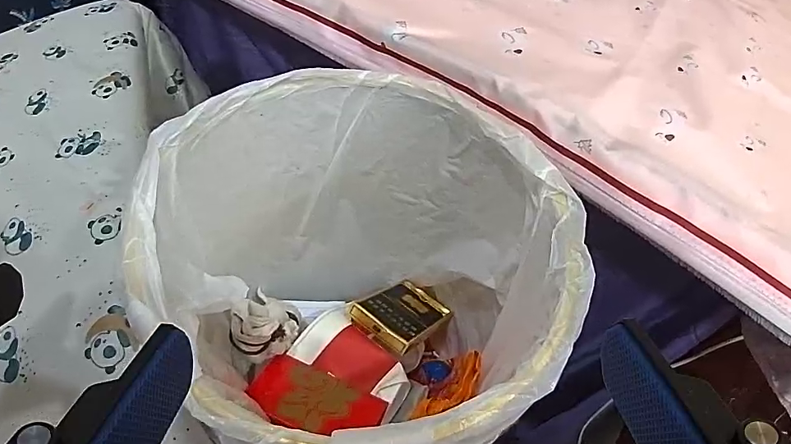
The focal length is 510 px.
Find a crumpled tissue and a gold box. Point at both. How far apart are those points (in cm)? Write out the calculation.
Crumpled tissue: pixel (256, 318), depth ~ 31.8 cm
Gold box: pixel (397, 308), depth ~ 40.7 cm
Gap across the image ~ 9.3 cm
Depth gap = 40.7 - 31.8 = 8.9 cm
Distance = sqrt(gap across the image**2 + depth gap**2) = sqrt(9.3**2 + 8.9**2) = 12.9 cm
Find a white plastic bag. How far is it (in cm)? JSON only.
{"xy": [363, 144], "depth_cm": 37.6}
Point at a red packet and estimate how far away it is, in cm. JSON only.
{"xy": [325, 386], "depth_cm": 33.8}
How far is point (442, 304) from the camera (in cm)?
44.1
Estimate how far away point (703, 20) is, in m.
0.420
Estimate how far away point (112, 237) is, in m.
0.256
